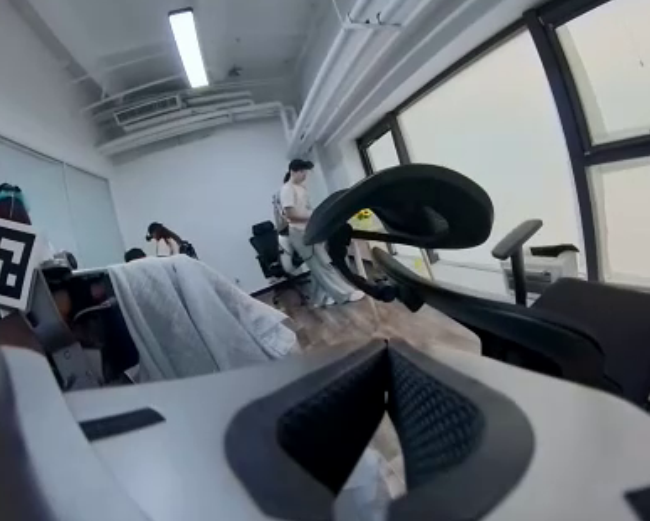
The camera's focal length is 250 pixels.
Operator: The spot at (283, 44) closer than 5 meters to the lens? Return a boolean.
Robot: true
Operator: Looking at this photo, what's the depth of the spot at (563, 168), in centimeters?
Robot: The depth is 96.2 centimeters.
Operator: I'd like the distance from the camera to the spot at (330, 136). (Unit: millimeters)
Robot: Approximately 3224 millimeters.
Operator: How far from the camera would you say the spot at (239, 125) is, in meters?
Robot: Estimated at 3.600 meters.
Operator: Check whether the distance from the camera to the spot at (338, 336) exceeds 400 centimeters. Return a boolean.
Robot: false
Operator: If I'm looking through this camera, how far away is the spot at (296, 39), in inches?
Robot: Maybe 101.3 inches.
